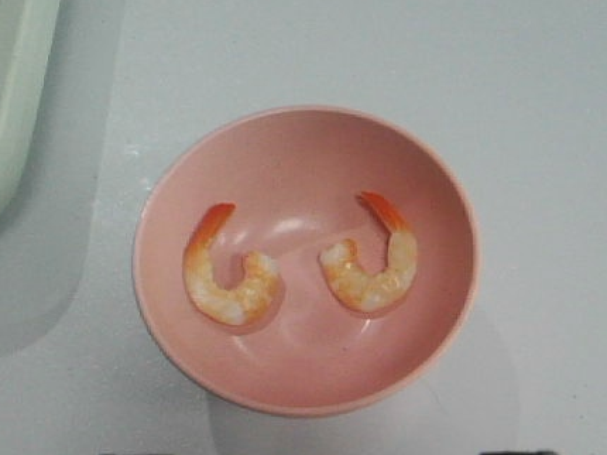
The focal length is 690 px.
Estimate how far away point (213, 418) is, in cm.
30.9
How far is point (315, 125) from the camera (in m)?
0.30
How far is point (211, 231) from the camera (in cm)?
31.2
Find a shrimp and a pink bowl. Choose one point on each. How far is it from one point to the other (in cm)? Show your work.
Shrimp: at (239, 305), depth ≈ 31.0 cm
Pink bowl: at (292, 166), depth ≈ 31.5 cm
Offset in the image plane ≈ 6.8 cm
Depth offset = 31.5 − 31.0 = 0.5 cm
Straight-line distance = √(offset in the image plane² + depth offset²) = √(6.8² + 0.5²) = 6.8 cm
